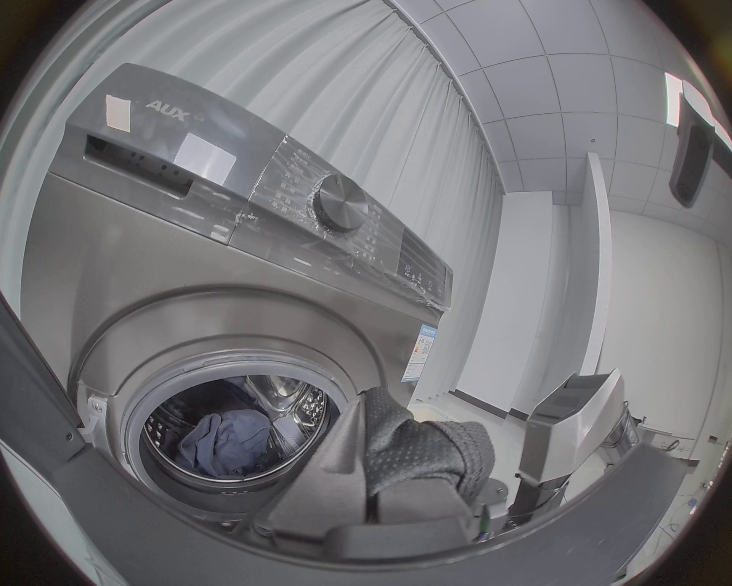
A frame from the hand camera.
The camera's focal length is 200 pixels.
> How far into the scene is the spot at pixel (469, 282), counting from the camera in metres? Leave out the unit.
1.858
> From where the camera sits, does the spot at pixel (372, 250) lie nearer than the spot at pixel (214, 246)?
no
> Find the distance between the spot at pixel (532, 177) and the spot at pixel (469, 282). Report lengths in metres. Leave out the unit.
1.877
